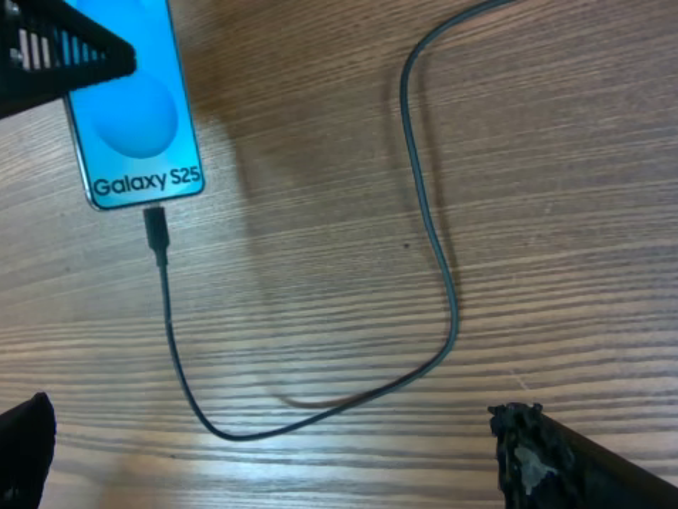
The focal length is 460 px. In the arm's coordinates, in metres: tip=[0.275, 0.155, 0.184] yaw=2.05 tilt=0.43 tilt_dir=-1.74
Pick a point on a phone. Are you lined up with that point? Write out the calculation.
Phone: at (131, 120)
Where the gripper would land: (390, 259)
Offset right in the picture ≈ -0.138 m
Offset up in the picture ≈ 0.079 m
Picture right, in the arm's axes = (cos(yaw), sin(yaw)) = (cos(2.05), sin(2.05)) = (-0.461, 0.887)
Picture up, in the arm's axes = (-sin(yaw), cos(yaw)) = (-0.887, -0.461)
Move = offset right · picture right + offset up · picture up = -0.138 · (-0.461, 0.887) + 0.079 · (-0.887, -0.461) = (-0.006, -0.159) m
Goal = tip + move = (0.275, 0.155) + (-0.006, -0.159) = (0.269, -0.004) m
Length of the move = √((-0.006)² + (-0.159)²) = 0.159 m
Lined up (within 0.02 m)? 0.159 ≥ 0.02, so no
